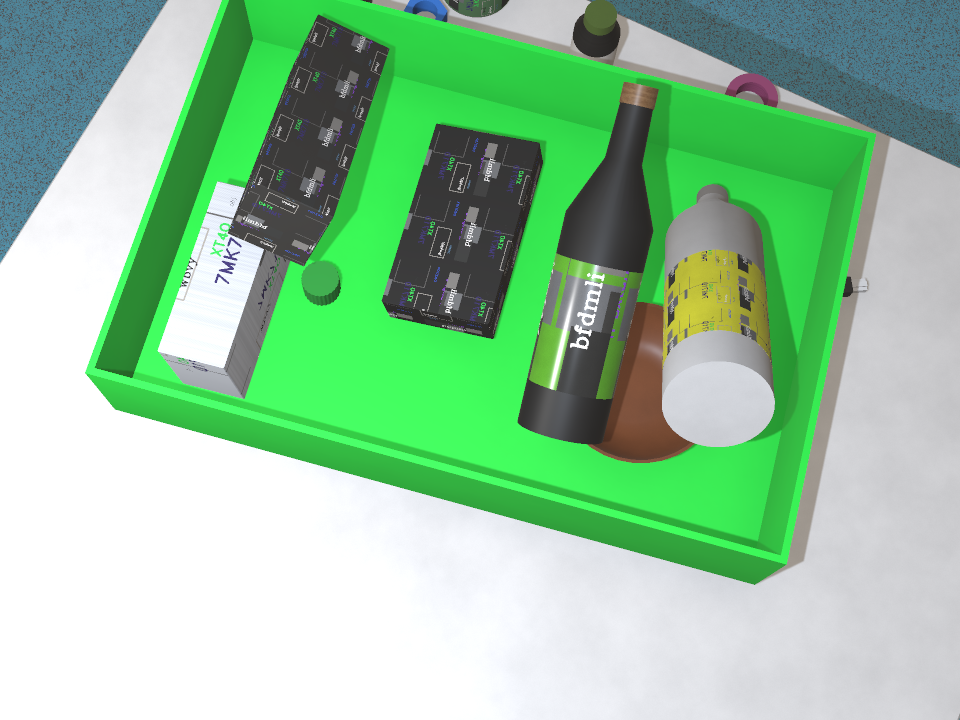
1. What's the camera's distance to the box at pixel (310, 142)?
1.21 meters
2. What's the camera's distance to the point at (433, 204)?
1.33 meters
3. What's the camera's distance to the point at (633, 484)?
1.31 meters
4. What's the camera's distance to the bottle at pixel (593, 287)?
1.19 meters
5. What's the camera's distance to the point at (768, 65)?
2.42 meters
6. What's the camera's distance to the point at (60, 46)?
2.38 meters
7. For the log: distance between the box at pixel (310, 142) and the point at (703, 248)?
0.35 meters
